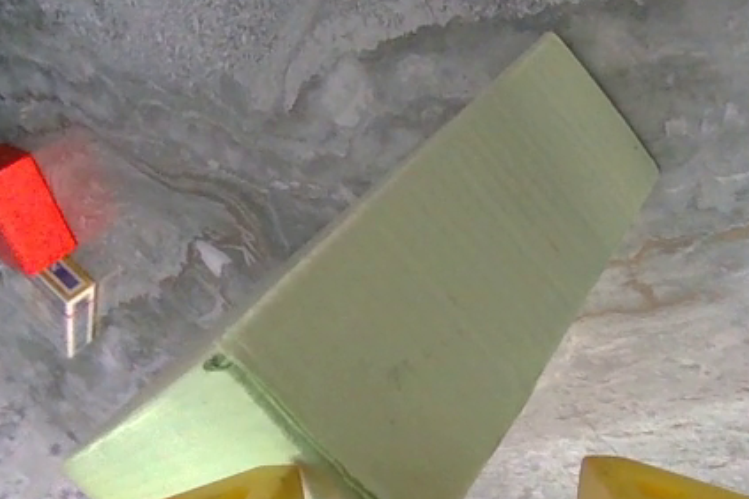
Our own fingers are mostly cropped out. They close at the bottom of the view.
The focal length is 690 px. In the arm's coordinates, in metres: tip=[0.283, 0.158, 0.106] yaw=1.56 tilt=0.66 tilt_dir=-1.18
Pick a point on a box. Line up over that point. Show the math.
Box: pixel (432, 319)
Where the gripper would land: (448, 486)
Offset right in the image ≈ -0.014 m
Offset up in the image ≈ 0.010 m
Image right, in the arm's axes = (cos(yaw), sin(yaw)) = (cos(1.56), sin(1.56)) = (0.011, 1.000)
Image up, in the arm's axes = (-sin(yaw), cos(yaw)) = (-1.000, 0.011)
Move = offset right * image right + offset up * image up = -0.014 * (0.011, 1.000) + 0.010 * (-1.000, 0.011) = (-0.010, -0.014) m
New position = tip + move = (0.283, 0.158) + (-0.010, -0.014) = (0.273, 0.144) m
Length of the move = sqrt((-0.010)^2 + (-0.014)^2) = 0.017 m
Lined up to begin with (within 0.02 m)? 0.017 < 0.02, so yes
